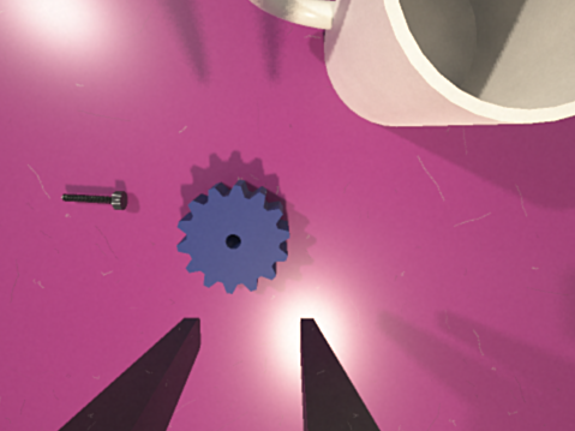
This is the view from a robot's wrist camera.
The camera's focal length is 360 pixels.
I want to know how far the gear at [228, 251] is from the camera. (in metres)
0.170 m
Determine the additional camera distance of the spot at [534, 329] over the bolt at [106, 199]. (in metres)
0.028 m
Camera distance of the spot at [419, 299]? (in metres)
0.199 m
